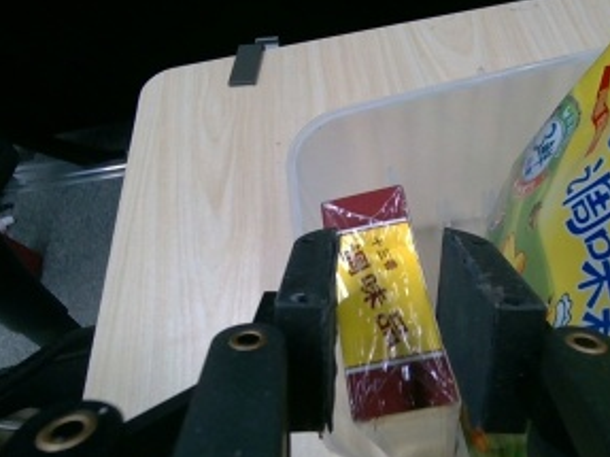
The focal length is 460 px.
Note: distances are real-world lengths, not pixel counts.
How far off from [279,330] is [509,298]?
0.037m

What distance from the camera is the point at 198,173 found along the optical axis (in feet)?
1.034

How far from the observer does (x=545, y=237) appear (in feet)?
0.441

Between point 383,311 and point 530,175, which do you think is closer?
point 383,311

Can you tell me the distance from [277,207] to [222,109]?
101 millimetres

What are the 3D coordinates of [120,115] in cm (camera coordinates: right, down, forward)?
(-40.7, -25.0, 106.2)

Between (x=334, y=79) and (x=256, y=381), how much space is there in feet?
0.998

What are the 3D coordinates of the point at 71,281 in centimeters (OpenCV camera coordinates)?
(-53.4, 12.2, 110.5)

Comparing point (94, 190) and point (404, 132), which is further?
point (94, 190)

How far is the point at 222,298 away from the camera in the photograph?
262 mm

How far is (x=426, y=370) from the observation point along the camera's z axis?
0.259 ft

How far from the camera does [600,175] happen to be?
0.115m

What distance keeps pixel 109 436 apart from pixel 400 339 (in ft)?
0.159

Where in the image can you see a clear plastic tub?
[404, 137]

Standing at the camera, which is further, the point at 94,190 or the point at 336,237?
the point at 94,190

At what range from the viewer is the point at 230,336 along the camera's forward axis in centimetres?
7.1

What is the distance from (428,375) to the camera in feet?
0.258

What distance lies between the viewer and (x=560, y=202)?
131mm
